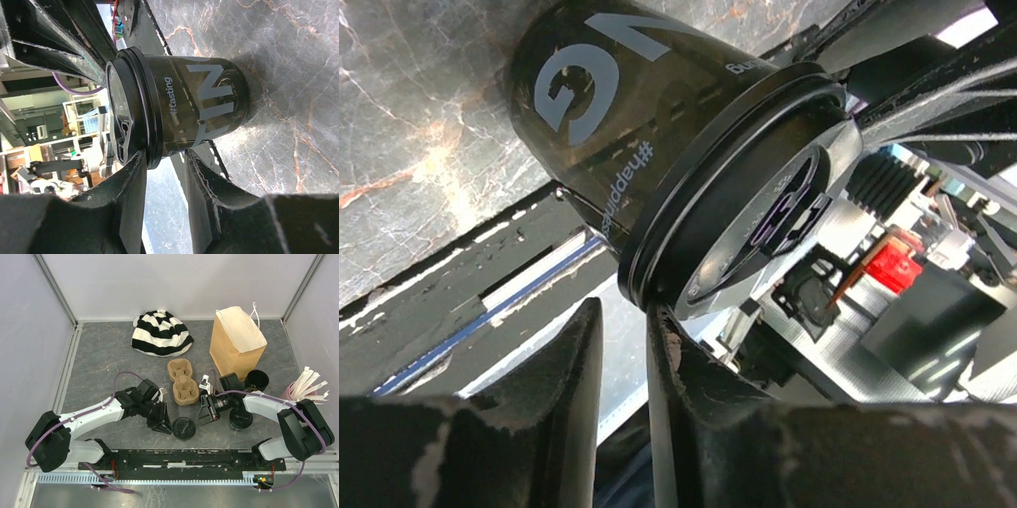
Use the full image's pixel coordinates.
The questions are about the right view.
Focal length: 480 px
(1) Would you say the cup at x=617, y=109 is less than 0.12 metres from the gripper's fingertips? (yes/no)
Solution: Yes
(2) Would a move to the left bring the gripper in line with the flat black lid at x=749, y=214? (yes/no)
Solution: No
